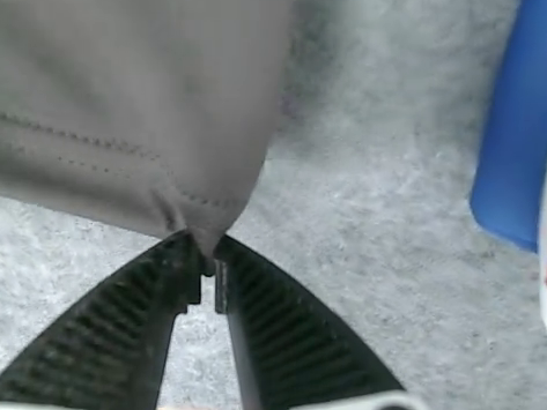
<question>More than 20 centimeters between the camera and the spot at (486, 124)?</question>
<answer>No</answer>
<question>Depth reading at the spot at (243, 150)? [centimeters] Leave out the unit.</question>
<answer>13.3</answer>
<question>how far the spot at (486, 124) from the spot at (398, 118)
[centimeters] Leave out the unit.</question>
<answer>2.1</answer>
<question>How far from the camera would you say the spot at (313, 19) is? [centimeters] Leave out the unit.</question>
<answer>12.4</answer>
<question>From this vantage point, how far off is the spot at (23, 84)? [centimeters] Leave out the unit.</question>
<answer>12.9</answer>
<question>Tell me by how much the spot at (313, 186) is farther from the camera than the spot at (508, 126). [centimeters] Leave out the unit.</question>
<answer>3.1</answer>
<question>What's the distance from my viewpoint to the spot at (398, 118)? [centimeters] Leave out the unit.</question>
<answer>13.9</answer>
